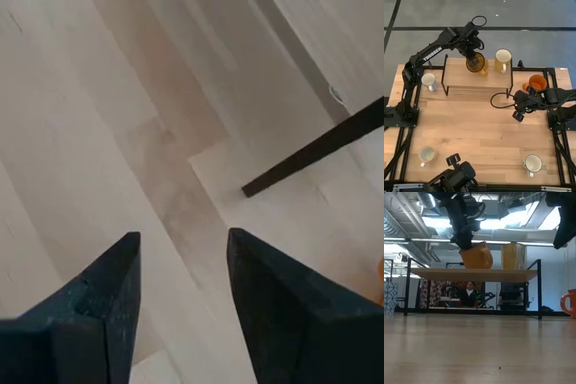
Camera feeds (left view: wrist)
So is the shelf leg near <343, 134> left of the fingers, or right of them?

right

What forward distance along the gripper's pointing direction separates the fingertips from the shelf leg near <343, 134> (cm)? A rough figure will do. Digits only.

8

